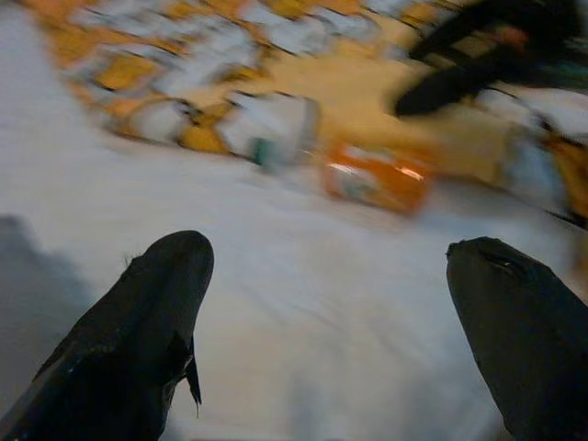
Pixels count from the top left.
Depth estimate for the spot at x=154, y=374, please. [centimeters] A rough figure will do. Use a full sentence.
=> The range from the camera to the spot at x=154, y=374 is 7 centimetres.
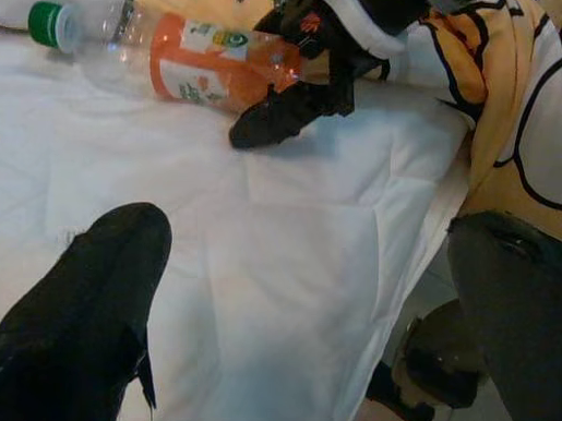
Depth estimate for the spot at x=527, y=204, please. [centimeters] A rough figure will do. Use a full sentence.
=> The range from the camera to the spot at x=527, y=204 is 39 centimetres.
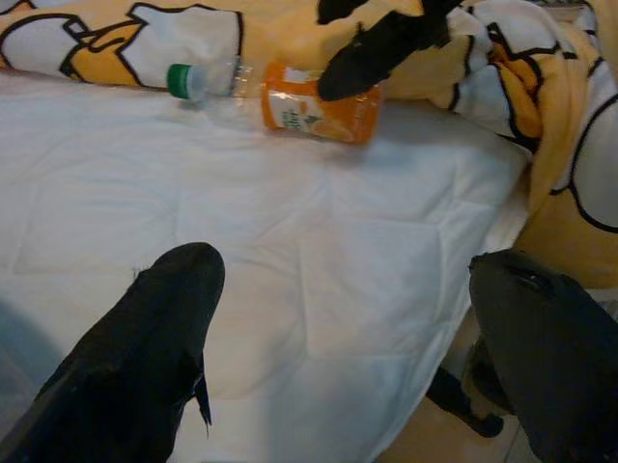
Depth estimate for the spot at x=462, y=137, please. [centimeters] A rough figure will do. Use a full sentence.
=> The range from the camera to the spot at x=462, y=137 is 34 centimetres.
